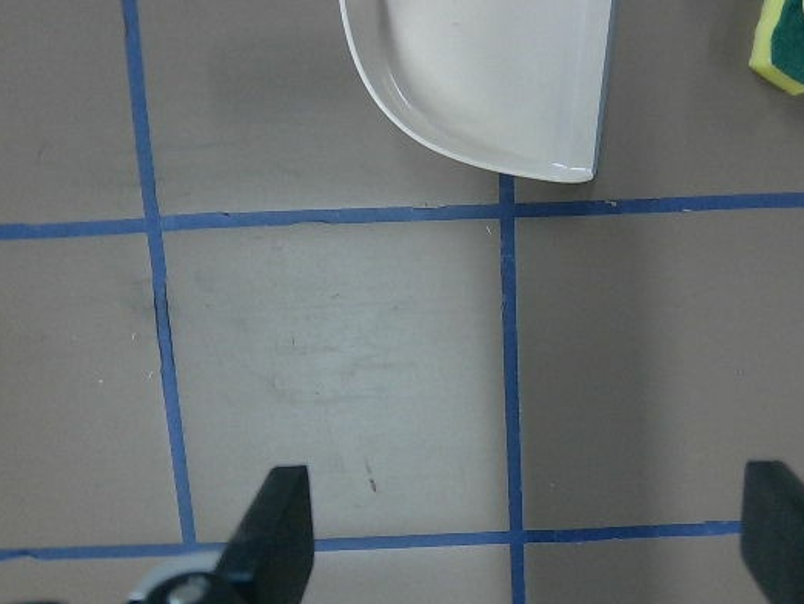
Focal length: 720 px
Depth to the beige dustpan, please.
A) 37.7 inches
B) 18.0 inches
B
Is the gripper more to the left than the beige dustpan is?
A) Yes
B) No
B
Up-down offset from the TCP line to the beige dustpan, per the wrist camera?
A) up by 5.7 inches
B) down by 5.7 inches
A
